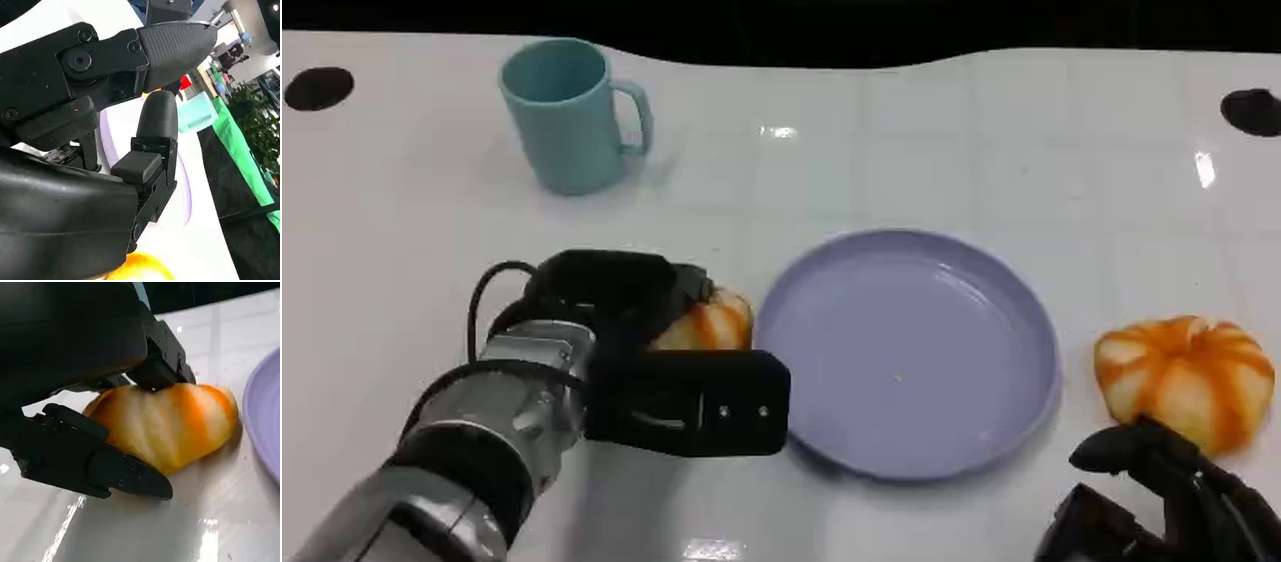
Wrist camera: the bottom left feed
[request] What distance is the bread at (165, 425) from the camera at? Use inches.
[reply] around 5.0 in
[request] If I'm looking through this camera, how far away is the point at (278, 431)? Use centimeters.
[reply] around 13.2 cm
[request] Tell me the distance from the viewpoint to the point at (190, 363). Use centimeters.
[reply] around 25.0 cm
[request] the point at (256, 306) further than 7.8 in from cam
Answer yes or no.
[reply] yes
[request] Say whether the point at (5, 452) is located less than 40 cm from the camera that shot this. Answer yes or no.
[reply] yes
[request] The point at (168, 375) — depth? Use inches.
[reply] around 4.9 in
